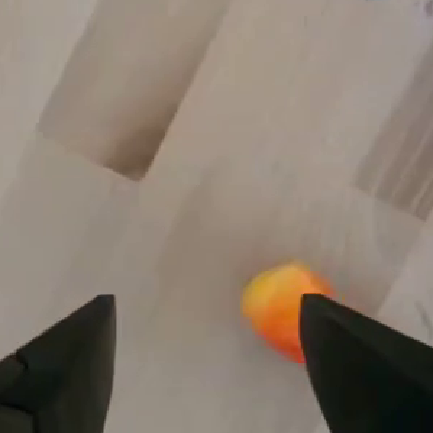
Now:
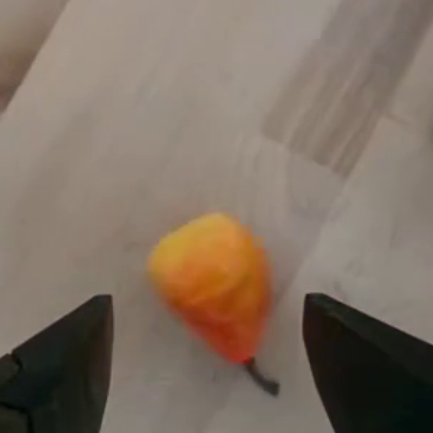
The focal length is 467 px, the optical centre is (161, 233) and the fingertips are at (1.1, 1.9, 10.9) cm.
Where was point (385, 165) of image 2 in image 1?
out of view
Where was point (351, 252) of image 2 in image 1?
[431, 280]
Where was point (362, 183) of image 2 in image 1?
out of view
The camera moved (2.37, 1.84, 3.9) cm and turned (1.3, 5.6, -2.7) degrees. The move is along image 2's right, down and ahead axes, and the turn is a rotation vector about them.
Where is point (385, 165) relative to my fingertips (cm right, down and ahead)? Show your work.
Match in image 1: out of view, so can't triangulate
Depth ≈ 12.7 cm
Right of the camera = (x - centre x) × depth / focal length = (385 - 161) × 12.7 / 467 = 6.1 cm
Down from the camera = (y - centre y) × depth / focal length = (165 - 233) × 12.7 / 467 = -1.8 cm
From the fingertips = (right, down, depth) - fingertips = (6.1, -1.8, 12.7) - (1.1, 1.9, 10.9) = (5.0, -3.7, 1.8) cm
Would closing now pinch that exact spot? no
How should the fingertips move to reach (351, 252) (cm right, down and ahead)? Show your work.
Match in image 1: (431, 280)
Lens distortion: small
Without the rotation = (431, 280) rotated by (-1.3, -5.6, 2.7) degrees = (371, 299)
Shift in y = 299 - 252 = 47 px
Pixels from centre = 299 - 233 = 66 px
Depth = (focal length × move down - pixels from centre × move ahead) / shift = (467 × 1.84 - 66 × 3.9) / 47 = (859.28 - 257.4) / 47 = 601.88 / 47 = 12.8 cm
Right of the camera = (x - centre x) × depth / focal length = (351 - 161) × 12.8 / 467 = 5.2 cm
Down from the camera = (y - centre y) × depth / focal length = (252 - 233) × 12.8 / 467 = 0.5 cm
From the fingertips = (right, down, depth) - fingertips = (5.2, 0.5, 12.8) - (1.1, 1.9, 10.9) = (4.1, -1.4, 1.9) cm
Would closing now pinch that exact spot? no
